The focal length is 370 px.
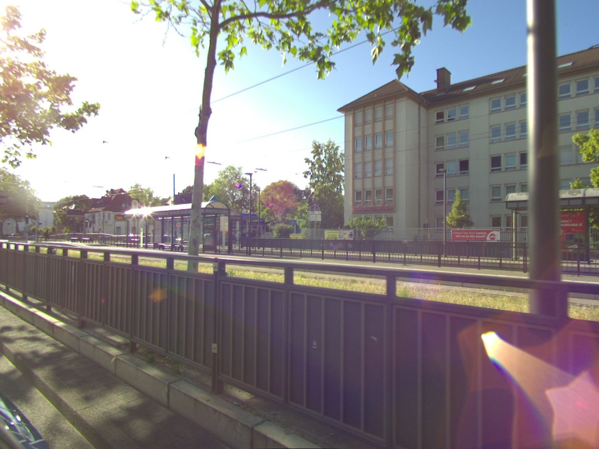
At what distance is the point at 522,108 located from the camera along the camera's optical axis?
1.52m

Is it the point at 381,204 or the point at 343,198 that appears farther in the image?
the point at 343,198

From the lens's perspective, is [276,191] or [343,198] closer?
[343,198]

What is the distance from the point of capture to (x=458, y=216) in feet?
120

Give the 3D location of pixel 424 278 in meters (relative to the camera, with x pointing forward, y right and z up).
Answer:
(11.34, 3.82, -1.59)

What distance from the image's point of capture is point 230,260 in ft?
58.6

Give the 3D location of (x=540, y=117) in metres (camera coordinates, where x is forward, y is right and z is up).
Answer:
(1.53, 1.00, 0.43)

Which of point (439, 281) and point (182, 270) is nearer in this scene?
point (439, 281)

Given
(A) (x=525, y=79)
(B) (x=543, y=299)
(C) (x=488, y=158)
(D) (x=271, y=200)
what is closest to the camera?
(A) (x=525, y=79)

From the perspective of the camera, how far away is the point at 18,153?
1062 cm

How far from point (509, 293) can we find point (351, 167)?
127ft

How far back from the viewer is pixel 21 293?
668 centimetres

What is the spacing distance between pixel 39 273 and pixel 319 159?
1971 inches

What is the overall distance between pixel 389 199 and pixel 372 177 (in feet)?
12.9

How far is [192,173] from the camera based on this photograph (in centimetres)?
398

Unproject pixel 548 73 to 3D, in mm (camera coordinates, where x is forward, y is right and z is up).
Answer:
(1449, 975, 573)

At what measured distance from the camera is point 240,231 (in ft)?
104

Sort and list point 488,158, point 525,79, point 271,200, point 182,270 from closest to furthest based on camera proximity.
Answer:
point 525,79 → point 182,270 → point 488,158 → point 271,200

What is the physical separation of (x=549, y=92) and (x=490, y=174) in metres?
45.2

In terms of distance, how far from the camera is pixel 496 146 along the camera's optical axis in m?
41.2

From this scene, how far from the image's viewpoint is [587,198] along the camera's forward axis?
47.3 ft

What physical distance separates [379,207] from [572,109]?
43.4 meters

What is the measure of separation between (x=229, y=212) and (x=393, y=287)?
562 inches
